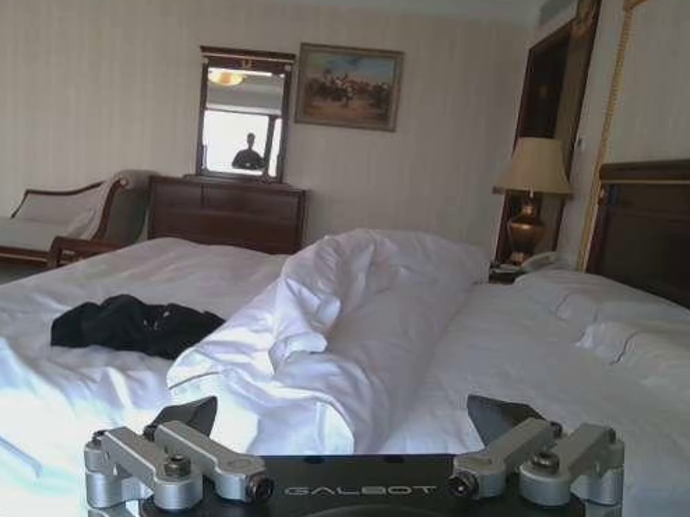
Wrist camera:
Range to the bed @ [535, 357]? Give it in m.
1.493 m
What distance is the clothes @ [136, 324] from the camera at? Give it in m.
1.115 m
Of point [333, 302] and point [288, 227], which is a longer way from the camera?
point [288, 227]
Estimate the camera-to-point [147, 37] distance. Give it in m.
4.191 m
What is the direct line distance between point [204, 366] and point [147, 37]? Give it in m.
4.054 m
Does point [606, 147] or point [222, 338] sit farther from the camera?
point [606, 147]
